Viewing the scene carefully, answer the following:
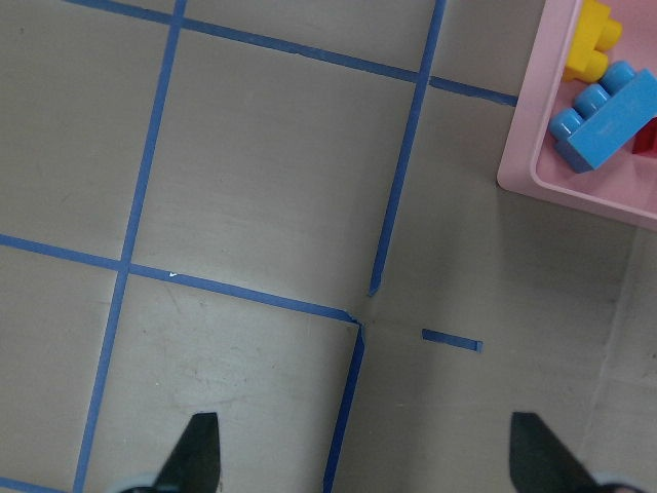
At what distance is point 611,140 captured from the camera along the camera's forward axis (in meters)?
0.42

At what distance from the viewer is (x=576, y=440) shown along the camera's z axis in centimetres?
47.1

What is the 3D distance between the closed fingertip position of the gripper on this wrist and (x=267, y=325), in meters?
0.32

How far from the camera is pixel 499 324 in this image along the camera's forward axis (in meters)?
0.47

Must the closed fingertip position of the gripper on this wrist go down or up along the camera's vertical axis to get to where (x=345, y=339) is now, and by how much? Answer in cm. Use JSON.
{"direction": "down", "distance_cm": 3.2}

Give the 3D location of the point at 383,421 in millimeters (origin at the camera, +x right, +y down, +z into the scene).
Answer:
(52, 171, 470)

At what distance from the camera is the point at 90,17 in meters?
0.45

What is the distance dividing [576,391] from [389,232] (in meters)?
0.24

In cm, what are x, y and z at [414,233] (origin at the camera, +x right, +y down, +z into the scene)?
(8.1, -1.4, 46.2)

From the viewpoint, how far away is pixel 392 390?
1.539ft

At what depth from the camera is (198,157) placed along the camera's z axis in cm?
45.9

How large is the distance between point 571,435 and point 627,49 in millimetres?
379

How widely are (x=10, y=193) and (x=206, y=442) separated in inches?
17.37

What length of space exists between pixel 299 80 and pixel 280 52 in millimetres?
31

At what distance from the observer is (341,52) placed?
45.5 centimetres

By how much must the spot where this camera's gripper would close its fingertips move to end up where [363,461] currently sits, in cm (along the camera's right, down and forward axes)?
(2.0, 15.4, 31.2)

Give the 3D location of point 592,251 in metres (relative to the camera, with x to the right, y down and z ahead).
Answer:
(0.255, 0.002, 0.463)

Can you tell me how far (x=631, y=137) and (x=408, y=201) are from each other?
0.20 m

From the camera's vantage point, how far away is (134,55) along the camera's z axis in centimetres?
45.3

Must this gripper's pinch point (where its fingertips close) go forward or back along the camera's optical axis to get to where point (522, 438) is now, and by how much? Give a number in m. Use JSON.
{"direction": "back", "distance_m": 0.025}

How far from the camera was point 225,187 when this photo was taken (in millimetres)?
460

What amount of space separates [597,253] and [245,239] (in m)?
0.34
